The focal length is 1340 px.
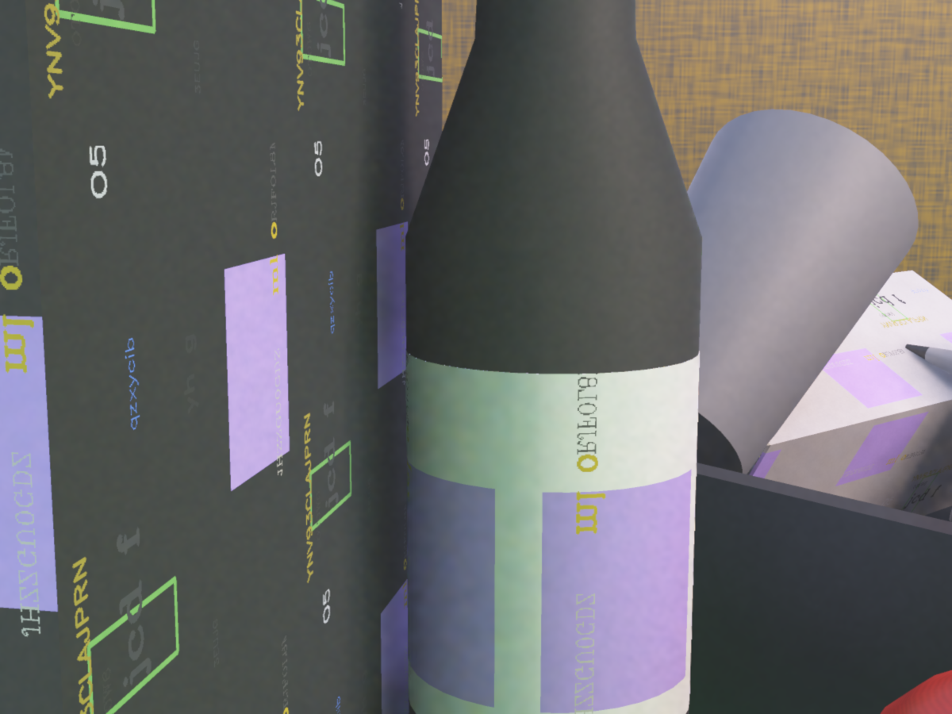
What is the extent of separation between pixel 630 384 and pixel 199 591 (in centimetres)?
9.6

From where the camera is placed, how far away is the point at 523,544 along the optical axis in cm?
25.2

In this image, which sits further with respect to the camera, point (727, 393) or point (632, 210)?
point (727, 393)

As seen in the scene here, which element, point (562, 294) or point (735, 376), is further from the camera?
point (735, 376)

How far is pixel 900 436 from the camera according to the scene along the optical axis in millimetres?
477

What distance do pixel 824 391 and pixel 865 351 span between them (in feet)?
0.155

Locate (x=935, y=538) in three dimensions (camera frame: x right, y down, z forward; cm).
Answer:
(9.8, 3.9, 28.6)

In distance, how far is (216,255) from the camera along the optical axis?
18.9 cm

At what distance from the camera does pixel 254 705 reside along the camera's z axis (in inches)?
8.30

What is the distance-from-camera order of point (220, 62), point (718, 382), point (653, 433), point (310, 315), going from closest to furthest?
point (220, 62), point (310, 315), point (653, 433), point (718, 382)

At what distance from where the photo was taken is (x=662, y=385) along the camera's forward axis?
25.4cm

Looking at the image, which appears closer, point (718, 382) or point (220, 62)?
point (220, 62)

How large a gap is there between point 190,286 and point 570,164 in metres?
0.089

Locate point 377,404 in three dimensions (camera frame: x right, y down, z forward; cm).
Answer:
(-2.0, 1.0, 27.7)

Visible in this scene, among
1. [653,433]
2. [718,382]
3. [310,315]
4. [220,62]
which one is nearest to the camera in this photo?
[220,62]

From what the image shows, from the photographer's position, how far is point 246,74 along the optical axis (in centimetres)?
19.8

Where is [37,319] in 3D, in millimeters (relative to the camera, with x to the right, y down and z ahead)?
(-47, -4, 143)

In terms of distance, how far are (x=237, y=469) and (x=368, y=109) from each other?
0.302 ft

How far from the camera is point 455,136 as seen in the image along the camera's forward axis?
0.257m

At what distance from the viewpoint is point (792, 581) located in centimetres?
31.5

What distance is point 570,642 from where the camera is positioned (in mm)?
254

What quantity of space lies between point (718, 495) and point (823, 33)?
56.0cm

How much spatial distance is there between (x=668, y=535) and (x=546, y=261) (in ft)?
0.199
